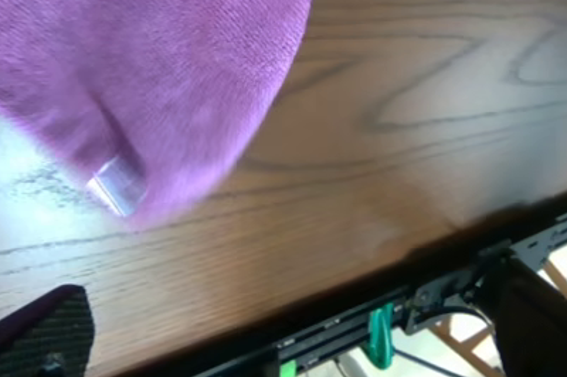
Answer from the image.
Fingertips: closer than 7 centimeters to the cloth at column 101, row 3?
no
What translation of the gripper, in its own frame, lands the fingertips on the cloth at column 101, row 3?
7.7 centimeters left, 3.9 centimeters up and 12.8 centimeters forward
